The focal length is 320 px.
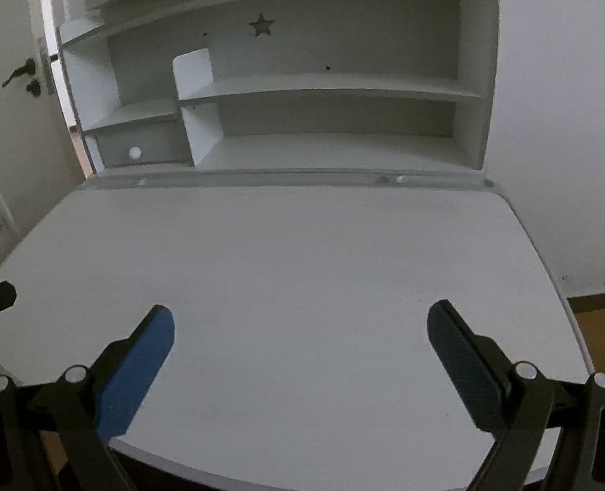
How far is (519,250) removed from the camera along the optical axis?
302mm

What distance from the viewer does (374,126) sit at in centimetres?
56.4

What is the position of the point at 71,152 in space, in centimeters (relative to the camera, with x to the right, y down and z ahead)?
(-64.4, -24.2, 67.1)

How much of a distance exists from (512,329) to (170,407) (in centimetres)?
29.6

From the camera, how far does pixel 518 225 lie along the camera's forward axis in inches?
13.17

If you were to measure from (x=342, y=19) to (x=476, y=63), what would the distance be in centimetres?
24.2

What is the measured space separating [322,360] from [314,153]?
14.72 inches

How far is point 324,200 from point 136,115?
40.0 cm

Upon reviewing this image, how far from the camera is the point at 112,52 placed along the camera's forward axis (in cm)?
50.5

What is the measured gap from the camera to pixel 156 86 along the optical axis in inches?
21.91

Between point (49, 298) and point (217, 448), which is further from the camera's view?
point (49, 298)

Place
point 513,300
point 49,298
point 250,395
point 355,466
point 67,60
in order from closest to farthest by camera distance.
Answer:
point 355,466 → point 250,395 → point 513,300 → point 49,298 → point 67,60

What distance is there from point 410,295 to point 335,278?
74 millimetres

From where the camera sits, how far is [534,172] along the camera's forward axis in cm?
56.9

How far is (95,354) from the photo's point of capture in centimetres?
24.2

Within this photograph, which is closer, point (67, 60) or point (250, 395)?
point (250, 395)

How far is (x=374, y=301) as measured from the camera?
27.7cm

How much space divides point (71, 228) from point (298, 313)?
0.40 m

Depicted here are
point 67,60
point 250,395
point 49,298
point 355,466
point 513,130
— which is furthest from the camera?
point 513,130

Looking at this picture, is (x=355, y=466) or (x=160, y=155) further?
(x=160, y=155)

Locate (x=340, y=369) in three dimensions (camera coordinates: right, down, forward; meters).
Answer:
(0.029, 0.096, 0.230)

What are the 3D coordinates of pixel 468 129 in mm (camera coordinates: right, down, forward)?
(286, -194, 458)

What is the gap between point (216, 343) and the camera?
0.836 feet
